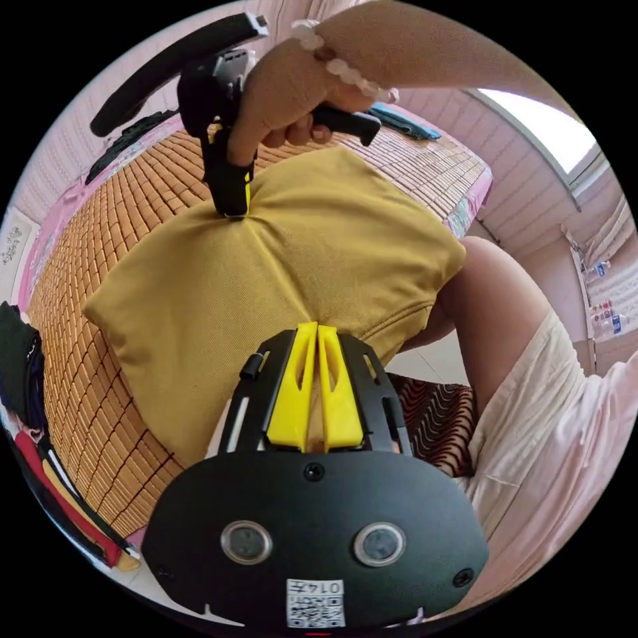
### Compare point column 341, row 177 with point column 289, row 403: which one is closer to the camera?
Point column 289, row 403.

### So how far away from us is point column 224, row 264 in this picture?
162 mm.

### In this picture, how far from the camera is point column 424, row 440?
240 mm.

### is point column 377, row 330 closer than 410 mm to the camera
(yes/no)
Yes.

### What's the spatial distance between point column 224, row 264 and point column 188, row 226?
73 mm.

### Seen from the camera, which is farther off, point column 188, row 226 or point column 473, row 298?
Point column 473, row 298.

